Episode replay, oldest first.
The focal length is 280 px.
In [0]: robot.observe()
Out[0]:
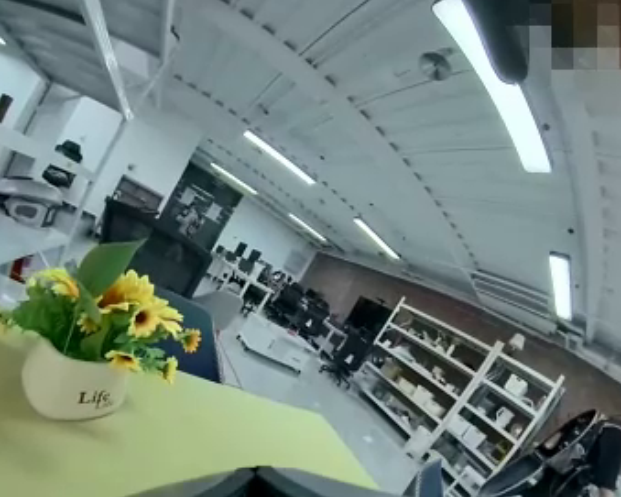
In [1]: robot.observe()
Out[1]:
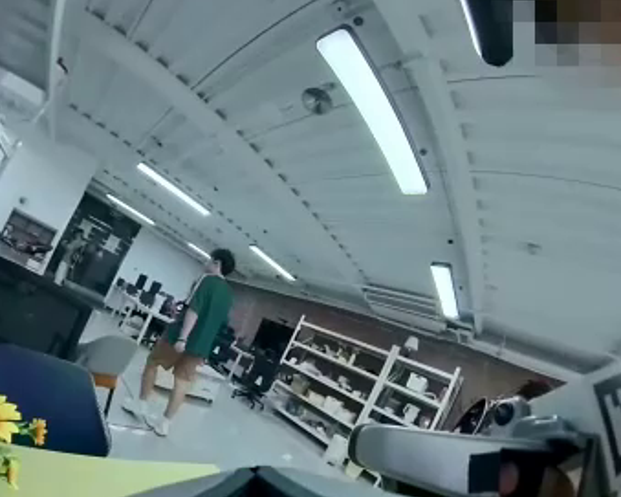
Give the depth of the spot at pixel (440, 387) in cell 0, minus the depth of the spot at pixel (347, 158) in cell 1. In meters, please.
1.09 m
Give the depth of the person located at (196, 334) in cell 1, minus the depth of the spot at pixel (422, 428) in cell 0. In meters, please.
-1.40 m
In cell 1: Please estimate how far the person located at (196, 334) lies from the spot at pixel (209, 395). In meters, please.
1.95 m
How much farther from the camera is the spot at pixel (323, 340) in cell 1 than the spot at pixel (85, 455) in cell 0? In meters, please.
4.64 m
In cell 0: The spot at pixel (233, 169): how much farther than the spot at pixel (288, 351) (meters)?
1.49 m
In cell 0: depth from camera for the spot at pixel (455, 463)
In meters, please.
2.89 m
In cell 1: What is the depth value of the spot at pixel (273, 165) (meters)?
3.18 m
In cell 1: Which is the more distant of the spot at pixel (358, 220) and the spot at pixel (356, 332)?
the spot at pixel (356, 332)
